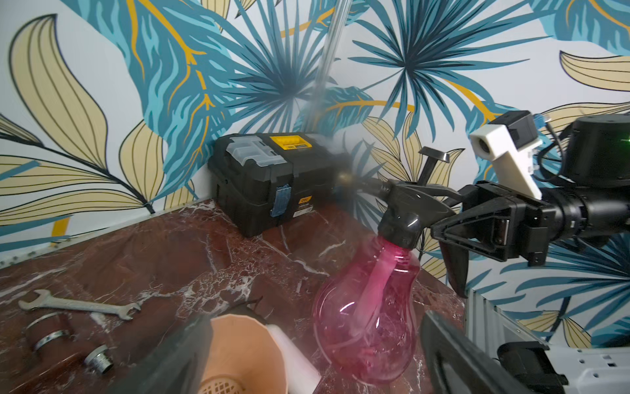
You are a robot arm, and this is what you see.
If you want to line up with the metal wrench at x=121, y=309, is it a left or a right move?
left
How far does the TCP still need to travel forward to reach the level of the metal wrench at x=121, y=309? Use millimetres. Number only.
174
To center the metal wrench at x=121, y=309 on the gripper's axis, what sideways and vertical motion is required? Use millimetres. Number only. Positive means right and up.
[-308, -222]
